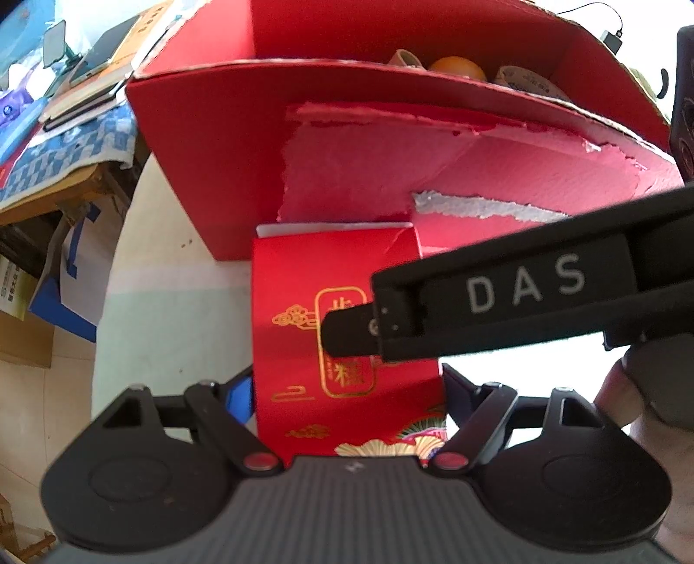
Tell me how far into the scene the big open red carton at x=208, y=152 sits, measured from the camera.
roughly 3.7 inches
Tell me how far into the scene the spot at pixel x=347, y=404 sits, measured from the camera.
roughly 4.5 inches
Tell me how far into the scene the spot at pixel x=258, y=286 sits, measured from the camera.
roughly 5.0 inches
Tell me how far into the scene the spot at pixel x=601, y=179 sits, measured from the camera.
roughly 4.2 inches
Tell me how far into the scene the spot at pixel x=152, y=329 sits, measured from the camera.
roughly 6.2 inches
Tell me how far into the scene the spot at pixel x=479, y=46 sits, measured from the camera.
roughly 8.1 inches
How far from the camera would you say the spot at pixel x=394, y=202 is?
roughly 5.1 inches
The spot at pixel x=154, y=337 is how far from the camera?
roughly 6.2 inches
